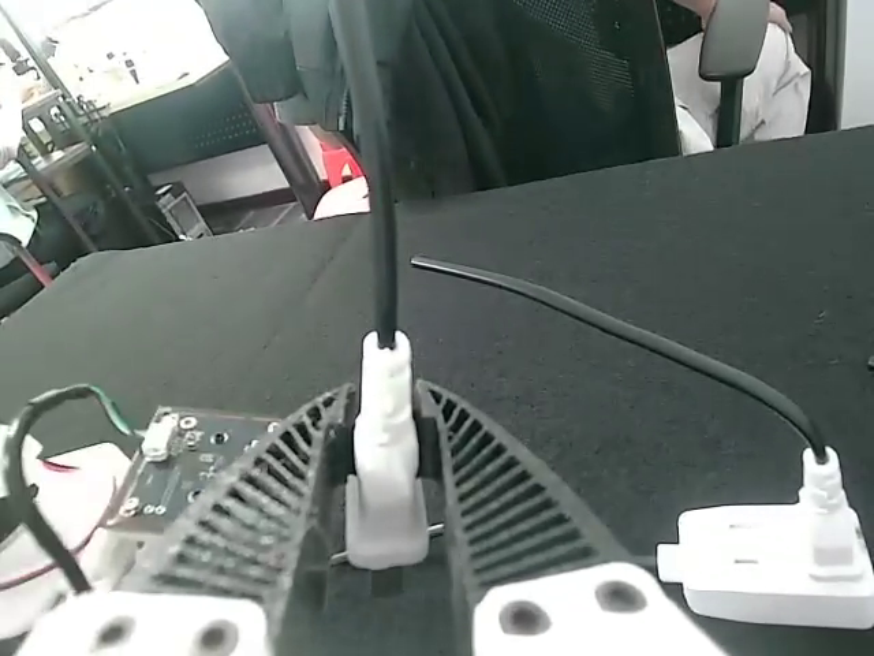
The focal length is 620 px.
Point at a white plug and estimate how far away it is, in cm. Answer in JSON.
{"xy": [790, 566], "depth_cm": 17.5}
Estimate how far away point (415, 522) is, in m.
0.121
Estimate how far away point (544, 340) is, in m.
0.322
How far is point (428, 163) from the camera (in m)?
0.574
